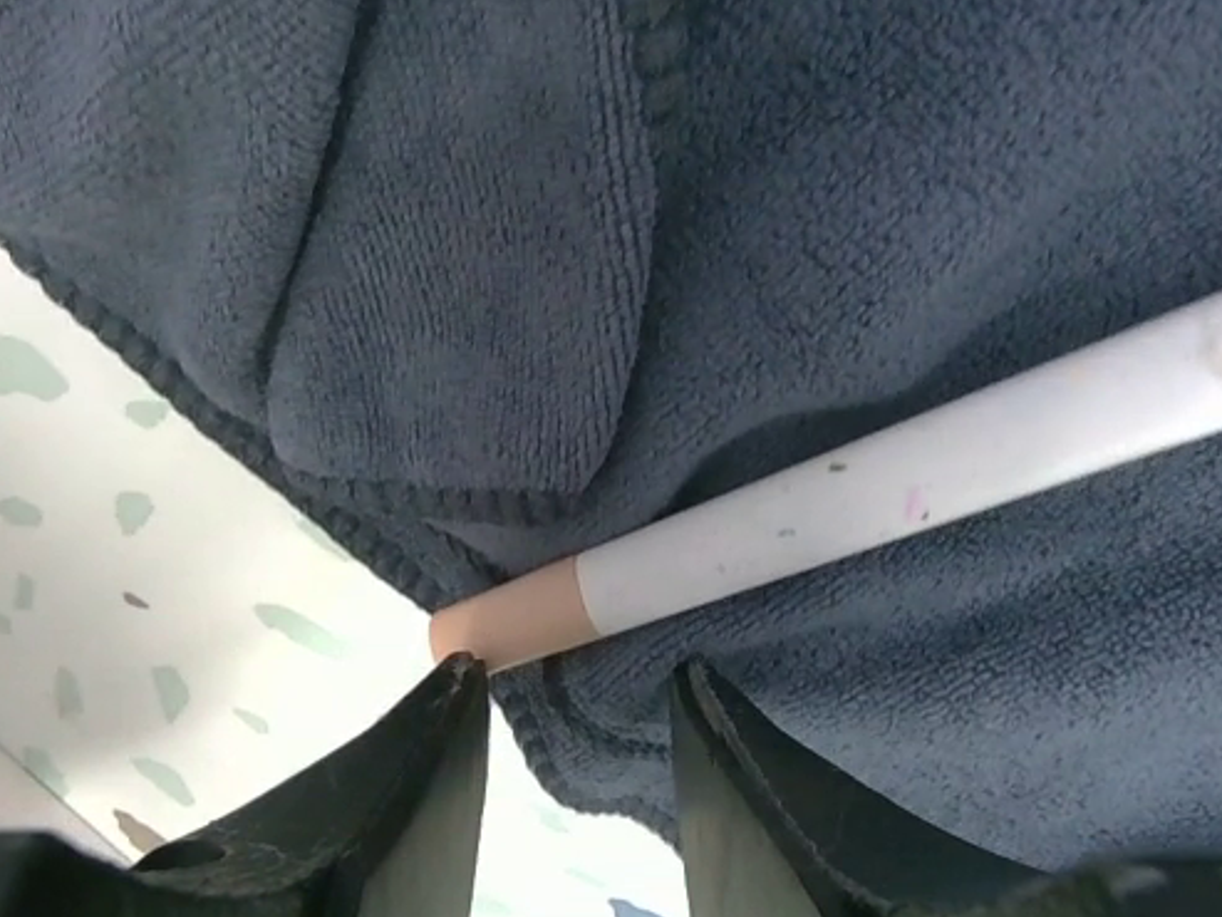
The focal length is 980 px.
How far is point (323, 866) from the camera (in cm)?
7.0
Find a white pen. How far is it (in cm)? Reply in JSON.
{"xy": [913, 479], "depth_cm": 12.0}
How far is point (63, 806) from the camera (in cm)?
23.9
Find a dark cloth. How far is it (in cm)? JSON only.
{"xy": [888, 169], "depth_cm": 10.4}
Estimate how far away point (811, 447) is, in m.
0.13
